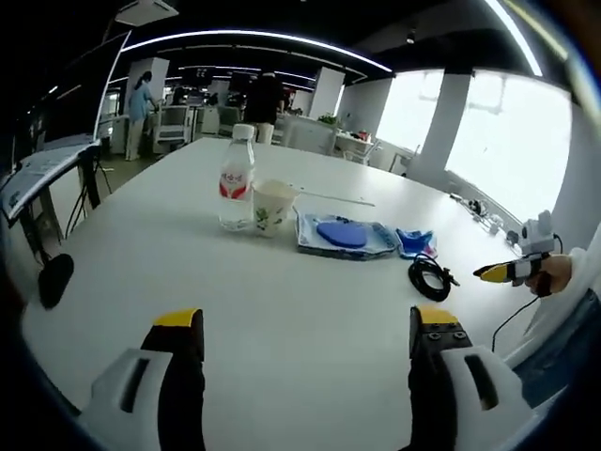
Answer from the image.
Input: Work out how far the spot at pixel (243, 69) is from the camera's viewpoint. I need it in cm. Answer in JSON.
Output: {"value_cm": 431.1}
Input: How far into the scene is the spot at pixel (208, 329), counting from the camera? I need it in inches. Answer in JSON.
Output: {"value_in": 6.9}
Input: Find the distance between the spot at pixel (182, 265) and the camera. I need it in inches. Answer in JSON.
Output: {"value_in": 9.3}
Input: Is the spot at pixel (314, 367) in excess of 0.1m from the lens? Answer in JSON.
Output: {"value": true}
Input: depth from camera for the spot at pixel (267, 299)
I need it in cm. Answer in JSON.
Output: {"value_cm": 23.4}
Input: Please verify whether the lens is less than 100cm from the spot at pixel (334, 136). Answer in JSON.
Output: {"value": false}
